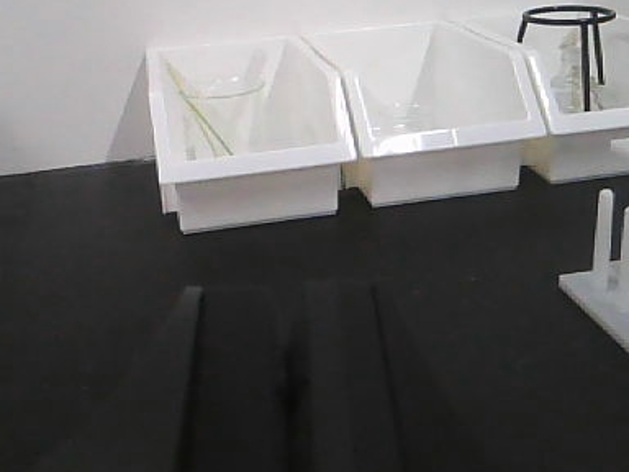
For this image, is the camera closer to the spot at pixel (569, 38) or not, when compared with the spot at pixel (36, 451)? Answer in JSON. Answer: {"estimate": false}
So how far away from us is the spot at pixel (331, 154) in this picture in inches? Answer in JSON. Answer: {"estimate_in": 24.7}
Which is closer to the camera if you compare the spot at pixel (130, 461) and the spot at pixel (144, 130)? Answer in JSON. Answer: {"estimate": "spot at pixel (130, 461)"}
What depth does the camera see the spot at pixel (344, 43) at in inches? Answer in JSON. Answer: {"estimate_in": 32.5}
